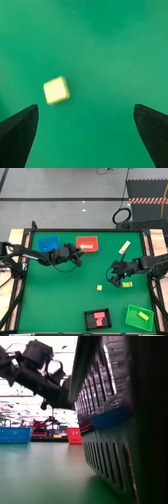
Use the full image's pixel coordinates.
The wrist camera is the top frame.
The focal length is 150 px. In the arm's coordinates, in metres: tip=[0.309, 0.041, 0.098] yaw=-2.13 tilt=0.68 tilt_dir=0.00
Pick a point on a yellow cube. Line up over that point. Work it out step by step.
Yellow cube: pixel (57, 90)
Going straight down, the gripper lands at: (109, 112)
Gap right in the image ~ -0.068 m
Gap up in the image ~ 0.031 m
Image right, in the arm's axes = (cos(yaw), sin(yaw)) = (cos(-2.13), sin(-2.13)) = (-0.531, -0.848)
Image up, in the arm's axes = (-sin(yaw), cos(yaw)) = (0.848, -0.531)
Move = gap right * image right + gap up * image up = -0.068 * (-0.531, -0.848) + 0.031 * (0.848, -0.531) = (0.062, 0.041) m
New position = tip + move = (0.309, 0.041) + (0.062, 0.041) = (0.371, 0.082) m
Distance to move = sqrt(0.062**2 + 0.041**2) = 0.074 m
Lined up before the move (within 0.02 m)? 0.074 >= 0.02, so no
